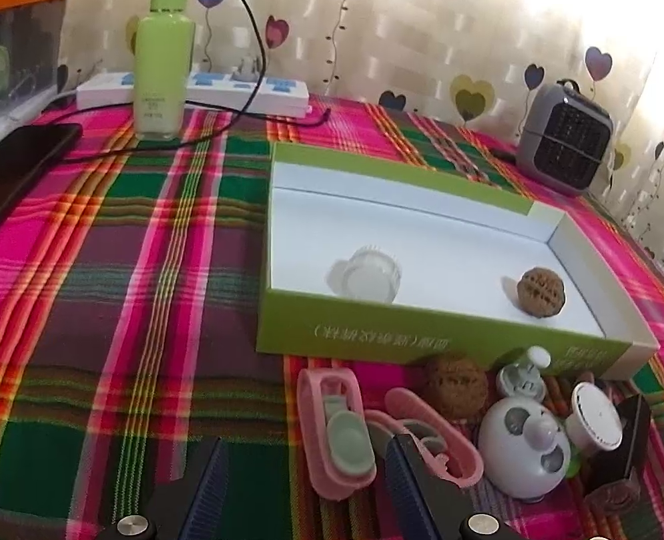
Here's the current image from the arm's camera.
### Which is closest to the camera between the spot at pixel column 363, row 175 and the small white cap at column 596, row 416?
small white cap at column 596, row 416

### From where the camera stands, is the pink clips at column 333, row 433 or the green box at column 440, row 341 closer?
pink clips

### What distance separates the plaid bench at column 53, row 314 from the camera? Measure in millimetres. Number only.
157

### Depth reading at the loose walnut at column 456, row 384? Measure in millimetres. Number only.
152

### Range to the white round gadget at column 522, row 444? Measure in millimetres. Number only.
139

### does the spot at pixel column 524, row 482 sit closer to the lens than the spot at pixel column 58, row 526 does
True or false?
false

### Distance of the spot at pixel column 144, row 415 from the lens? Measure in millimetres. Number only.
133

